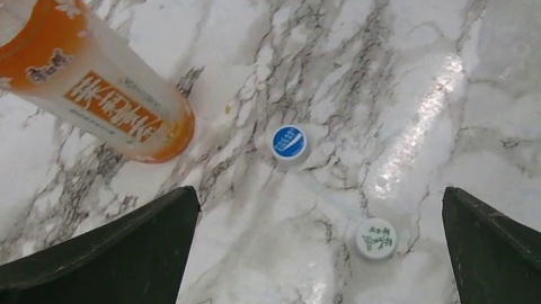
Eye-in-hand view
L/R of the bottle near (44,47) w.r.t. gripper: left
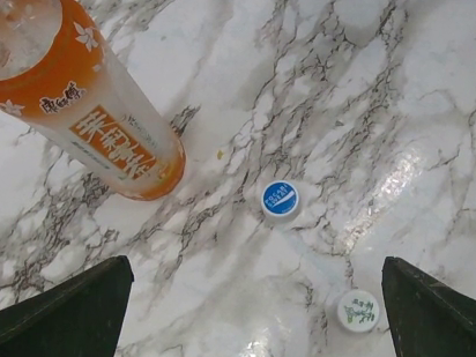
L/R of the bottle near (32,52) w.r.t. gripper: left
